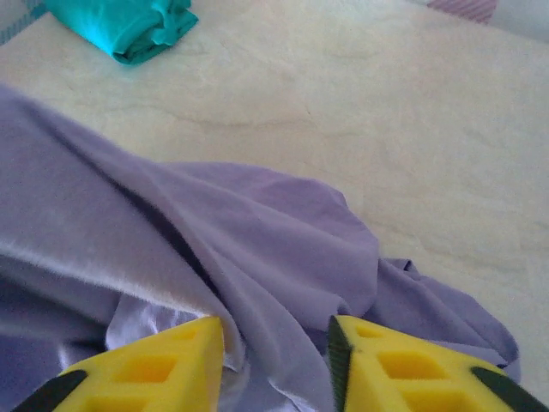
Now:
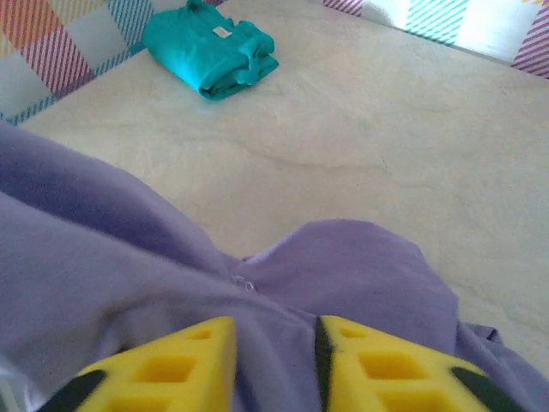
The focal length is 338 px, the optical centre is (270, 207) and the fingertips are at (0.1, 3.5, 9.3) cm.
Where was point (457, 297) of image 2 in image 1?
[377, 237]
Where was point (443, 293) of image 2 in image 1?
[366, 236]
